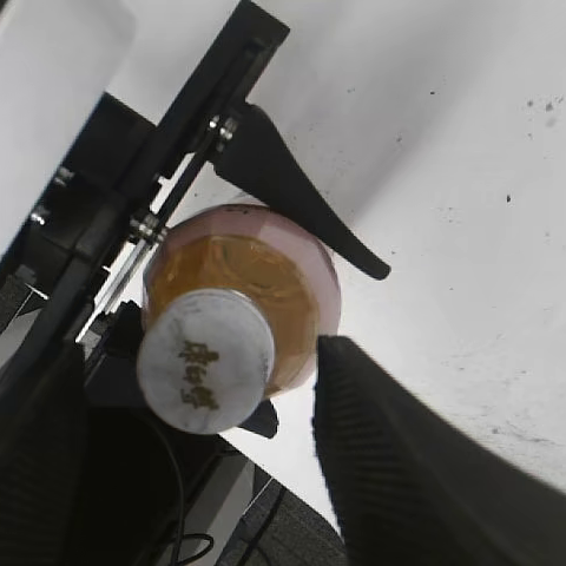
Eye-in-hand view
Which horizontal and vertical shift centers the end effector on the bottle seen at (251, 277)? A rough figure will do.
In its own frame, the gripper should go toward the bottle seen at (251, 277) by 15mm right and 1mm up.

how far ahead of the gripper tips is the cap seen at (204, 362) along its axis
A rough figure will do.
Along the tool axis, the cap seen at (204, 362) sits beyond the tool tip by 8mm.

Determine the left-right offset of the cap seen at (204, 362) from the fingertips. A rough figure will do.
The side offset from the fingertips to the cap seen at (204, 362) works out to 1mm right.

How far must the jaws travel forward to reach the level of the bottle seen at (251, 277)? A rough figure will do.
The forward distance from the fingertips along the tool axis to the bottle seen at (251, 277) is 47mm.

